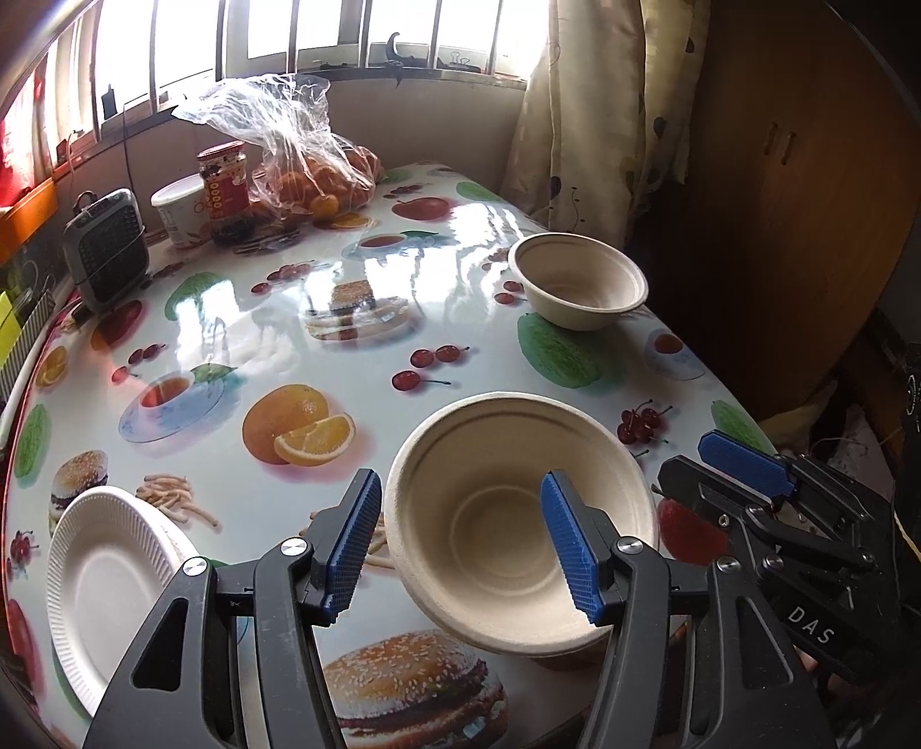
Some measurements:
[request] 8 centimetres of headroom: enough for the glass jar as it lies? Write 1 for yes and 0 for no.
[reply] 0
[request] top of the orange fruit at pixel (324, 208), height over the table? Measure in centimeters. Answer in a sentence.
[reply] Measured up from the table, the highest point of the orange fruit at pixel (324, 208) is at 3.0 centimetres.
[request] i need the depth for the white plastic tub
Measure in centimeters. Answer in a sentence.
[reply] The white plastic tub appears at a camera distance of 31.2 centimetres.
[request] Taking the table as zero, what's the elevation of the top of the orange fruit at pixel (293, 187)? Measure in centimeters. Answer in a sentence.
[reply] The top of the orange fruit at pixel (293, 187) is 6.2 centimetres above the table.
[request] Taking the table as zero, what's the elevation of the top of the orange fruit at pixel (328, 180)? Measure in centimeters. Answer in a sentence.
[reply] The top of the orange fruit at pixel (328, 180) is 6.4 centimetres above the table.
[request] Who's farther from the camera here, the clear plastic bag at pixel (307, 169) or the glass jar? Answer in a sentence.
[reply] Of the two, the clear plastic bag at pixel (307, 169) and the glass jar, the farther is the clear plastic bag.
